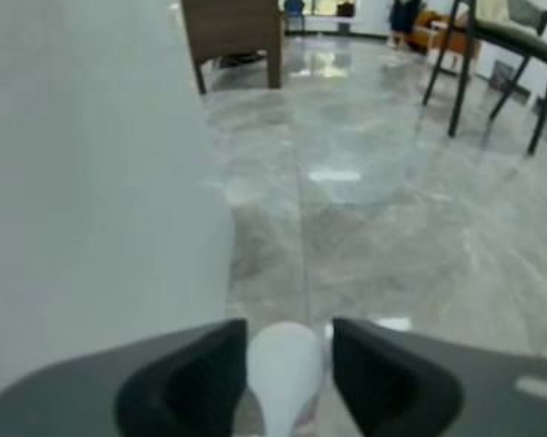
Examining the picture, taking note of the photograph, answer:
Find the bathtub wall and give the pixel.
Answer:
(2, 128)

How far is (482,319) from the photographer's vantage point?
26.5cm

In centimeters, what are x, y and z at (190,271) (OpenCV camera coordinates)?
(-8.5, 5.5, 22.0)

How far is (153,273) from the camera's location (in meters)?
0.154

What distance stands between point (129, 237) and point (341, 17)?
5.223 metres

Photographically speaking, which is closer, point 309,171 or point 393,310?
point 393,310

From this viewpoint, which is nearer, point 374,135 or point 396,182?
point 396,182

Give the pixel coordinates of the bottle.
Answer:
(280, 388)

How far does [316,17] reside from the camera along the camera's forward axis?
10.837 feet

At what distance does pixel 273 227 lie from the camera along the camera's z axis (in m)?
0.432

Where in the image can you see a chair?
(509, 31)

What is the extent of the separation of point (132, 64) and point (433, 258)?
49.1 centimetres

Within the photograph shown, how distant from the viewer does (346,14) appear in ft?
10.638

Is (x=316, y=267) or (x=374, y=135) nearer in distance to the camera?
(x=316, y=267)

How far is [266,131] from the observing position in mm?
706

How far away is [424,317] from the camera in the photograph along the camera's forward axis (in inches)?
11.36

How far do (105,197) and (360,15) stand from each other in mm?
5278

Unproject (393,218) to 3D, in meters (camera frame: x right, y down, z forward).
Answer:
(0.247, 0.001, 0.424)

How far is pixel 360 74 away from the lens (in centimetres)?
123.1

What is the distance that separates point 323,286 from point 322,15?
507.9 centimetres
